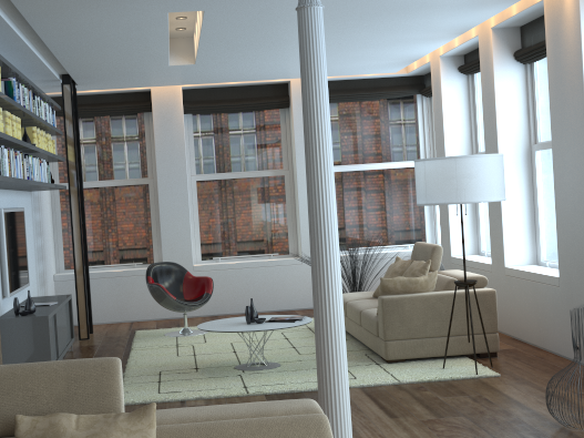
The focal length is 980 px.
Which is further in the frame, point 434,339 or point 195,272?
point 195,272

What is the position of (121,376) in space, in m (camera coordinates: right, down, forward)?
(-0.64, 0.59, 3.66)

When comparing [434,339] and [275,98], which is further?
[275,98]

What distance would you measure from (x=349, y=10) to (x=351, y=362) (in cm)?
300

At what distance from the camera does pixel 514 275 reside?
373 inches

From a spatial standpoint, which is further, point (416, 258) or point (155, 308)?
point (155, 308)

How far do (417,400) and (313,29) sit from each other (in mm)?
2815

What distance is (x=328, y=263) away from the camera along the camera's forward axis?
5775mm

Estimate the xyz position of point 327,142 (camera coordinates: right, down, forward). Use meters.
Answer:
(0.21, -0.45, 5.78)

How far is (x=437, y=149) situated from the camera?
11.9 m

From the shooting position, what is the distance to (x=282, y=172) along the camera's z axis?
1319 cm

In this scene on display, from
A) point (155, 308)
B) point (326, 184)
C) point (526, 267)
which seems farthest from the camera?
point (155, 308)

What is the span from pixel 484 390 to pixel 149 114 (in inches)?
281

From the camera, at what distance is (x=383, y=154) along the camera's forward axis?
13.4 metres

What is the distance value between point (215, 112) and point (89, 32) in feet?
15.7

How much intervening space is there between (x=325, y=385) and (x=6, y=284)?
13.3 ft

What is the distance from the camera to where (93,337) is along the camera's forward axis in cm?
1135

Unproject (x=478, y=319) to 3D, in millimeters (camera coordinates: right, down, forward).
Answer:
(1593, 866, 8552)

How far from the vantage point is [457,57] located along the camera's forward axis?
11.6 m

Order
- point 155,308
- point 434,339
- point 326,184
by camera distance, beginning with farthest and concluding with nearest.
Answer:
point 155,308 → point 434,339 → point 326,184

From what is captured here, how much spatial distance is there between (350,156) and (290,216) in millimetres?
1147

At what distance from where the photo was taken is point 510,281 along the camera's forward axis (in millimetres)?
9615

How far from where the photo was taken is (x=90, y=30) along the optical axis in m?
8.16
